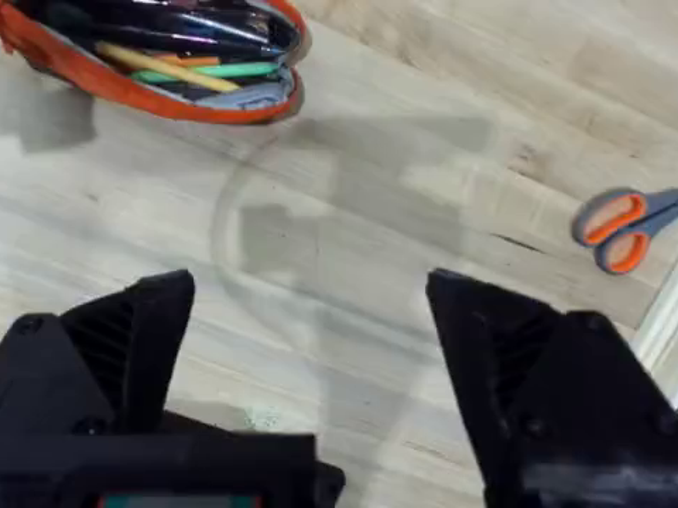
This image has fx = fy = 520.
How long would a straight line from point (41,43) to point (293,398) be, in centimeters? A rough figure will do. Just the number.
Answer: 36
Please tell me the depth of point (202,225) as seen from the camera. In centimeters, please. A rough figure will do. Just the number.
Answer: 45
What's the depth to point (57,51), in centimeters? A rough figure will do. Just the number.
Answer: 33
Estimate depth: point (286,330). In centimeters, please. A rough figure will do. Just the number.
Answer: 49
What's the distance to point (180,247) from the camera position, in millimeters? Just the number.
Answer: 456
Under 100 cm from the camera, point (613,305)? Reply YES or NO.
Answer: YES
